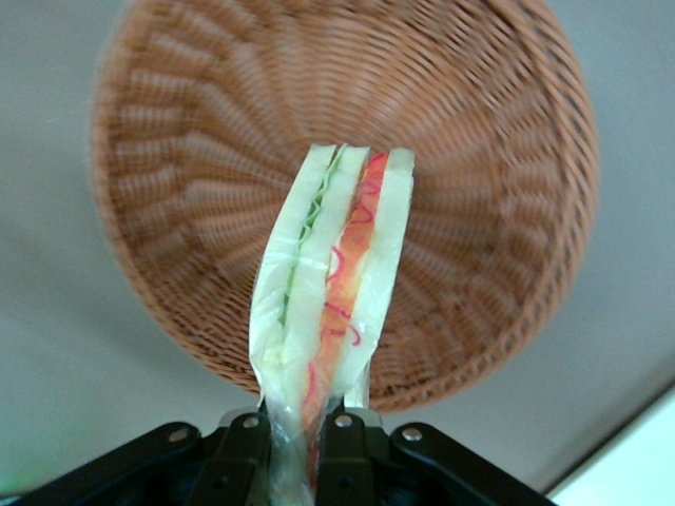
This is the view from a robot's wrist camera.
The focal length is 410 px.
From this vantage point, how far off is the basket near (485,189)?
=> 10 inches
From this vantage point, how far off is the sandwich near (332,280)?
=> 6 inches
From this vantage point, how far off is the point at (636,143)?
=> 10 inches
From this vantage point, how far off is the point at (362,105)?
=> 10 inches
